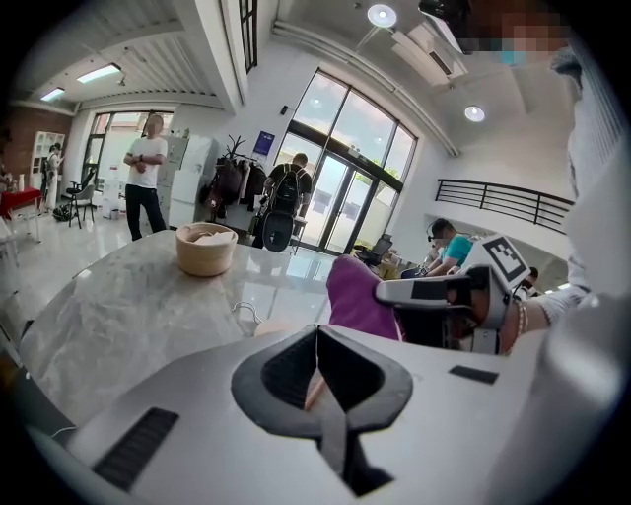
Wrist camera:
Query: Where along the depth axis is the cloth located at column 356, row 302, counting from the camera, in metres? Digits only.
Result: 0.181
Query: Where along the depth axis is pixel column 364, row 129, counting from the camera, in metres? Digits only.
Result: 2.959
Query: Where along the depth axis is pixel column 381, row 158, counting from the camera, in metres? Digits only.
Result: 3.330
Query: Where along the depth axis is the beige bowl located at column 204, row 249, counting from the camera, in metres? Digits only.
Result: 0.289
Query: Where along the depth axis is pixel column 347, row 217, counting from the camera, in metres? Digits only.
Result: 3.649
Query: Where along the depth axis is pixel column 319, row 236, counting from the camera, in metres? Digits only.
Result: 3.627
